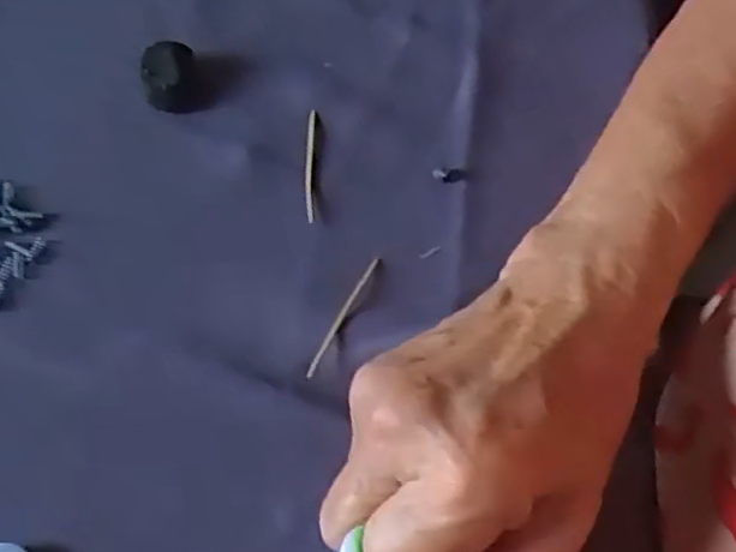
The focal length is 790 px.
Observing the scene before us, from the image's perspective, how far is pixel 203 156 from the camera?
33.2 centimetres

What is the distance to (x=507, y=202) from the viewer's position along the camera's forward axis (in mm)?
331

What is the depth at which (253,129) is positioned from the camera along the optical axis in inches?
13.51

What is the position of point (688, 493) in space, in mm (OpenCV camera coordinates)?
(103, 70, 254)

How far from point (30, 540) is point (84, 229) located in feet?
0.394

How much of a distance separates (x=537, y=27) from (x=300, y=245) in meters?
0.171

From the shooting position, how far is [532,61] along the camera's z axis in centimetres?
37.3

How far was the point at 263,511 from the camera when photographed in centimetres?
25.6

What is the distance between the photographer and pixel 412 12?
385 mm

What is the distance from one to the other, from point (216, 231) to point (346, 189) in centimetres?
5.6

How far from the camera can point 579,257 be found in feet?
0.769

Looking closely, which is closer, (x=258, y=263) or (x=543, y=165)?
(x=258, y=263)

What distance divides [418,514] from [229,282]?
0.135 meters

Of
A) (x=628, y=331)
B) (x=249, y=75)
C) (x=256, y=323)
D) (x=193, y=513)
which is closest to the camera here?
(x=628, y=331)

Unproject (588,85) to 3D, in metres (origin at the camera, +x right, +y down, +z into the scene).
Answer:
(0.101, -0.087, 0.359)

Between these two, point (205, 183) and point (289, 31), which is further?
point (289, 31)

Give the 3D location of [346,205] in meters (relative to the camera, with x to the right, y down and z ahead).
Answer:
(-0.009, -0.029, 0.325)

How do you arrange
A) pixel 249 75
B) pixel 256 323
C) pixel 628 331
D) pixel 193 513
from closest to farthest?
1. pixel 628 331
2. pixel 193 513
3. pixel 256 323
4. pixel 249 75

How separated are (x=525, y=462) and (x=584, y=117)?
0.201 metres

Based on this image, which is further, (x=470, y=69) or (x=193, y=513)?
(x=470, y=69)

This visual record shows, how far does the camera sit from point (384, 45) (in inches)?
14.72

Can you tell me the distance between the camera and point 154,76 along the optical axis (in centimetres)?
34.4

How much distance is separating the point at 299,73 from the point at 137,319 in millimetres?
141
